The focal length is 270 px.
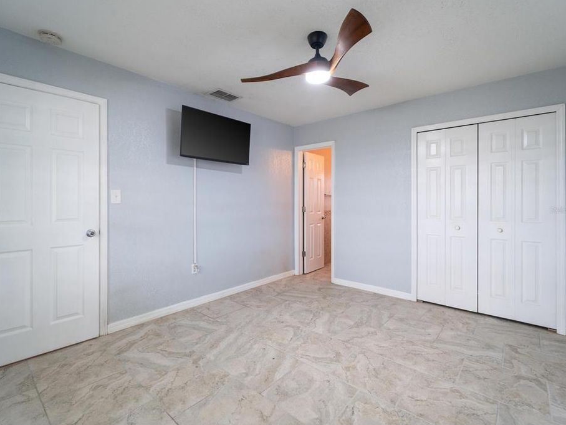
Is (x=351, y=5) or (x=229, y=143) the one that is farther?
(x=229, y=143)

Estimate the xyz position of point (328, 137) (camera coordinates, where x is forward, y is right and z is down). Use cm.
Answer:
(410, 69, -113)

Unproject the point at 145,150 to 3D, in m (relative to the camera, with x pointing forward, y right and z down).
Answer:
(2.78, -1.39, -0.63)

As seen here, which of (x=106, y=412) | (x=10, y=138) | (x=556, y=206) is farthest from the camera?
(x=556, y=206)

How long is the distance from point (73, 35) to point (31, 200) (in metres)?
1.30

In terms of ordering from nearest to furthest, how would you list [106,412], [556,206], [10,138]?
[106,412]
[10,138]
[556,206]

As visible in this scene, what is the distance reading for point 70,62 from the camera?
2298 mm

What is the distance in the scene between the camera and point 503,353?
2.20 meters

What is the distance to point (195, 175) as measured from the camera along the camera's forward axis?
3.19 meters

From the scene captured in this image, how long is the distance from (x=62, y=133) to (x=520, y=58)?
3.94m

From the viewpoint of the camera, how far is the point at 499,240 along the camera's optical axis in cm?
283

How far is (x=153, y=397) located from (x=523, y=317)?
133 inches

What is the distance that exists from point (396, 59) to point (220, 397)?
2.93 metres

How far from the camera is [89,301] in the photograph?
7.99 ft

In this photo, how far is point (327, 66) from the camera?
187cm

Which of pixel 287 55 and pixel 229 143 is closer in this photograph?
pixel 287 55

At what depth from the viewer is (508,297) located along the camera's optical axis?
279 cm

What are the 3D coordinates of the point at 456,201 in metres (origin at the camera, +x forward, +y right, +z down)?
(3.07, 1.97, -0.12)

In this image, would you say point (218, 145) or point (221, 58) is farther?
point (218, 145)

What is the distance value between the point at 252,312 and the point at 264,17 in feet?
8.92

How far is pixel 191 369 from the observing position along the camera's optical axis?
2.01 meters

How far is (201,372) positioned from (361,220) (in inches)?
107

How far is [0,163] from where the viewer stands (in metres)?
2.01
